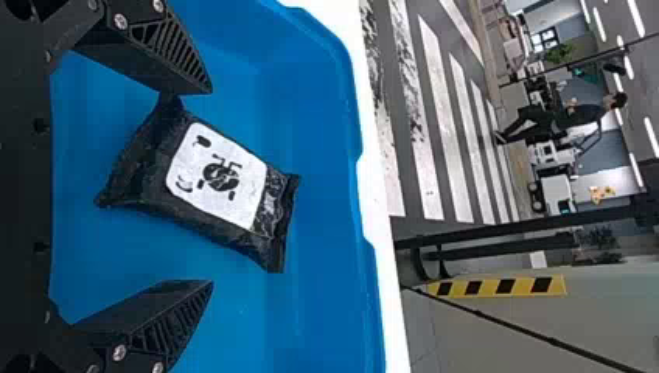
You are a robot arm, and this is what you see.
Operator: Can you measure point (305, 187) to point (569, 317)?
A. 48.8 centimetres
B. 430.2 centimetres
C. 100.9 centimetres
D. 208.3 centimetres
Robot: D
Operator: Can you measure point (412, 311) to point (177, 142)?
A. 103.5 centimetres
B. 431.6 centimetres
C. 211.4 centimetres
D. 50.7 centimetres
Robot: C
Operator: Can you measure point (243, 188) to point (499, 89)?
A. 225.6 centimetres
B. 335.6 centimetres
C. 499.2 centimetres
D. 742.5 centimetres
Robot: D
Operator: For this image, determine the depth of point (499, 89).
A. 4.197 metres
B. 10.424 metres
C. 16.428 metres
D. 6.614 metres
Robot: D
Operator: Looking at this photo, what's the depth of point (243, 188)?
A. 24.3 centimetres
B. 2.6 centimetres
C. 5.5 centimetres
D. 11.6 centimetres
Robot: A
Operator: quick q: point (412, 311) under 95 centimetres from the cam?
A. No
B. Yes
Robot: A
